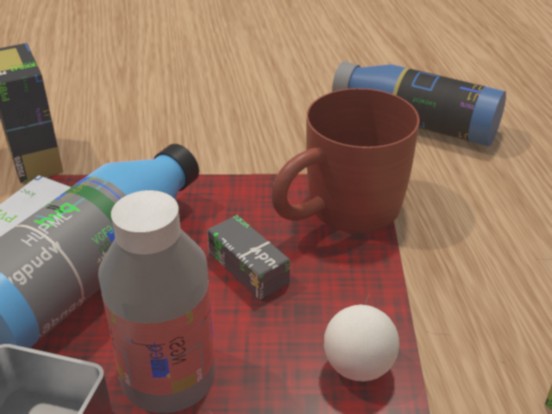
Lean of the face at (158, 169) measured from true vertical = 54 deg
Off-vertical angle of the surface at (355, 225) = 9 deg
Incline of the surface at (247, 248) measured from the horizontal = 0 deg
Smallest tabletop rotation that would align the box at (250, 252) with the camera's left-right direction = 52 deg
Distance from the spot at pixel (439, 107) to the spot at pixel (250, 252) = 206 millimetres
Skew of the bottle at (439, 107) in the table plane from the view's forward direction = 61 deg
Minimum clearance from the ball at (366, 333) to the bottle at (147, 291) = 58 millimetres
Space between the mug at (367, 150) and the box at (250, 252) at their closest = 17 millimetres
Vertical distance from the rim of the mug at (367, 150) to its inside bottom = 65 millimetres
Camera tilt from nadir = 51 deg
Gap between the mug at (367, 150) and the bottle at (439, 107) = 64 millimetres
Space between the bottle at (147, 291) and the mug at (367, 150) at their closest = 91 millimetres
